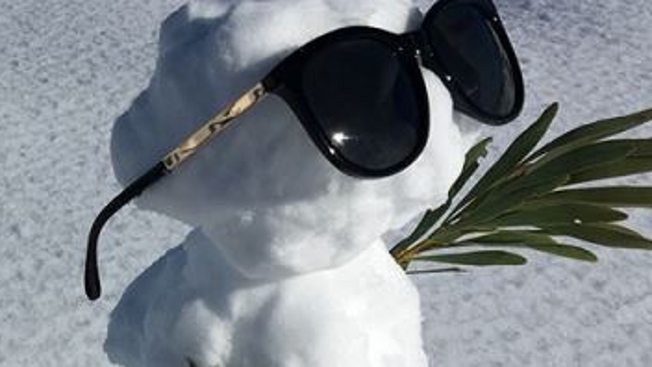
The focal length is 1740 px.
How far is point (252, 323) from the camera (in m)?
0.679
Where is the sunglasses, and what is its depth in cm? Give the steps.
Pixel: (367, 95)
Edges: (89, 228), (508, 39)
Span in the image = √((508 − 89)² + (228 − 39)²) = 460 px
True span ≈ 16.3 cm
Depth = focal length × true span / span in the image = 1740 × 16.3 / 460 = 61.7 cm
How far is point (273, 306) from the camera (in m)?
0.677
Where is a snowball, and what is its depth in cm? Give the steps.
Pixel: (271, 141)
Edges: (197, 0), (356, 253)
Span in the image = √((356 − 197)² + (253 − 0)²) = 299 px
True span ≈ 11.0 cm
Depth = focal length × true span / span in the image = 1740 × 11.0 / 299 = 64.0 cm
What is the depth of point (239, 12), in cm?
63.6
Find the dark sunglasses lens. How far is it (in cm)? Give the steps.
Pixel: (365, 102)
Edges: (330, 45), (402, 162)
Span in the image = √((402 − 330)² + (162 − 45)²) = 137 px
True span ≈ 4.9 cm
Depth = focal length × true span / span in the image = 1740 × 4.9 / 137 = 62.2 cm
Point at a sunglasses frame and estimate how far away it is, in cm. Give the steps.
Pixel: (300, 106)
Edges: (89, 228), (504, 32)
Span in the image = √((504 − 89)² + (228 − 32)²) = 459 px
True span ≈ 16.2 cm
Depth = focal length × true span / span in the image = 1740 × 16.2 / 459 = 61.4 cm
